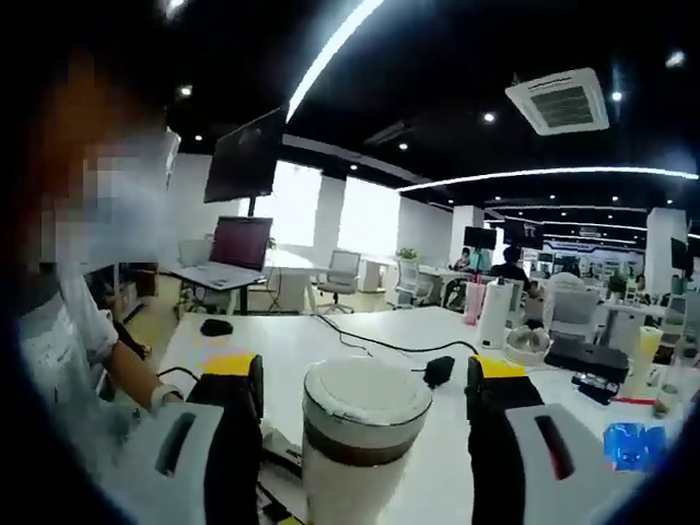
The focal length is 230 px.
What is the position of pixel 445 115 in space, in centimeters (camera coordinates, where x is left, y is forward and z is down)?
(-112.7, 257.9, -190.0)

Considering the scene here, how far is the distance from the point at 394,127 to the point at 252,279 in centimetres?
328.1

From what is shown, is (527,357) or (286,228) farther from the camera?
(286,228)

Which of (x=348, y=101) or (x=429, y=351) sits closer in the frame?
(x=429, y=351)

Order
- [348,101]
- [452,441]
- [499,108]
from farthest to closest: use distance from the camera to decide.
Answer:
[348,101] > [499,108] > [452,441]

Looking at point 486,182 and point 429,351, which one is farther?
point 486,182

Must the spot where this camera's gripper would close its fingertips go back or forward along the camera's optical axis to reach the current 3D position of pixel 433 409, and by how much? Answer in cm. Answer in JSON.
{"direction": "forward", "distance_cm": 22.1}

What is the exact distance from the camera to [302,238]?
463.4cm

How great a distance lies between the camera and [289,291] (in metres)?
2.69

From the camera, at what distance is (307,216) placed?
184.29 inches

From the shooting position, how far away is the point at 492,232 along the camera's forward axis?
139.29 inches

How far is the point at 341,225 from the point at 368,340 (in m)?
4.54

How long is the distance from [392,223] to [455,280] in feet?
7.61

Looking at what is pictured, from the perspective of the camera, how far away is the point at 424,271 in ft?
11.34

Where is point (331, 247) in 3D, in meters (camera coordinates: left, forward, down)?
(0.664, 4.973, -0.161)

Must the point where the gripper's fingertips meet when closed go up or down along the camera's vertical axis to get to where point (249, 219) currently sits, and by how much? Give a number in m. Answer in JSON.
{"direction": "up", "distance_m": 0.209}

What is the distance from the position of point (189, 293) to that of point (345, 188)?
13.664ft

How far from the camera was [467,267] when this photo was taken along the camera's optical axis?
3977mm

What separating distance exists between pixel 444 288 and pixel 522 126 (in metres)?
2.84

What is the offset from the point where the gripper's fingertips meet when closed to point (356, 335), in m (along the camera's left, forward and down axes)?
(0.033, 0.577, 0.199)

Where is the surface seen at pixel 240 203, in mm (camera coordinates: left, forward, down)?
(2342, 3899, -978)

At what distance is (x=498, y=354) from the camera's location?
1.917 feet

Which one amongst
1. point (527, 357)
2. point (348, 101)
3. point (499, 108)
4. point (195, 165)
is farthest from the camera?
point (195, 165)

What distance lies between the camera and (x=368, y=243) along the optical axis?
536.7 centimetres

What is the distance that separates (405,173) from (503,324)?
4640mm

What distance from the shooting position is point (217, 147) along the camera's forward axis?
0.94m

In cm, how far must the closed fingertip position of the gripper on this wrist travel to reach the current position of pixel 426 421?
31.5
